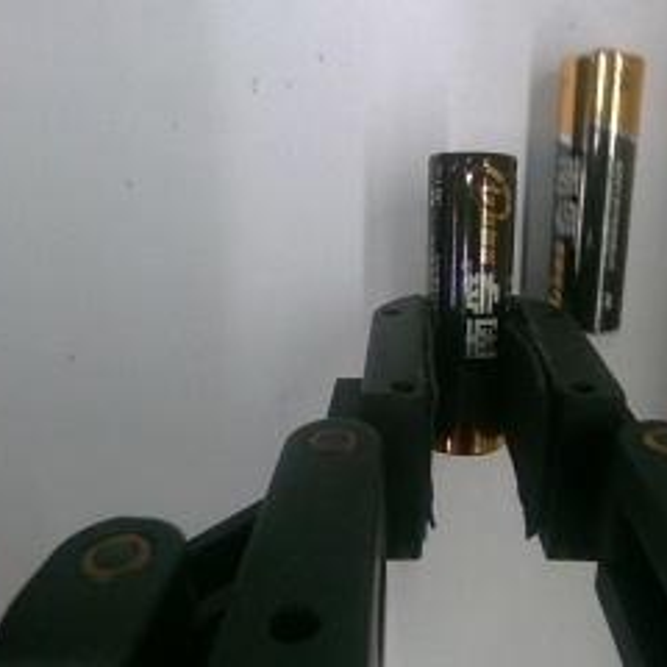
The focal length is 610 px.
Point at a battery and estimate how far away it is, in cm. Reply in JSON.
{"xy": [471, 176], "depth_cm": 8.4}
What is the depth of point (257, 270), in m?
0.119
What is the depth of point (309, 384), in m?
0.126
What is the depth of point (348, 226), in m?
0.118
